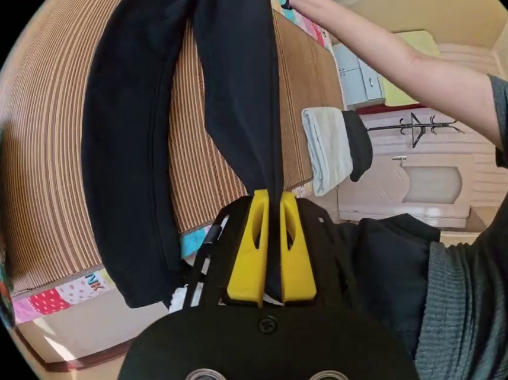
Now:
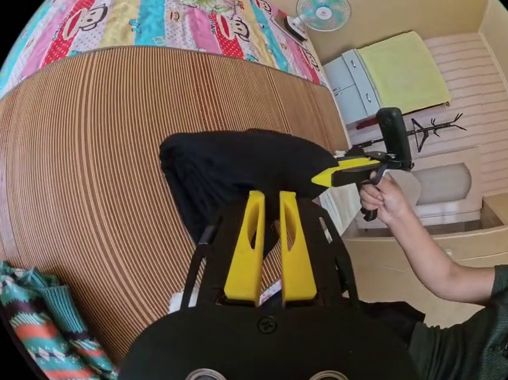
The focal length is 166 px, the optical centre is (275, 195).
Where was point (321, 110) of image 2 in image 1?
[321, 66]
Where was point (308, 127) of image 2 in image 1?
[304, 71]
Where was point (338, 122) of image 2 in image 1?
[337, 85]
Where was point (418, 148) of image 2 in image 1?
[413, 143]
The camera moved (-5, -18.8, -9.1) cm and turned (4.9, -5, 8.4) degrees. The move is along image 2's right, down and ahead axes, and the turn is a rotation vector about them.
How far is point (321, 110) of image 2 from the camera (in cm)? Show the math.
Match in image 1: (321, 66)
Lens distortion: too large to triangulate
Depth by eye ≈ 84.5 cm
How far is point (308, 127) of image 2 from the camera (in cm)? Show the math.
Match in image 1: (304, 71)
Lens distortion: too large to triangulate
Depth by eye ≈ 72.6 cm
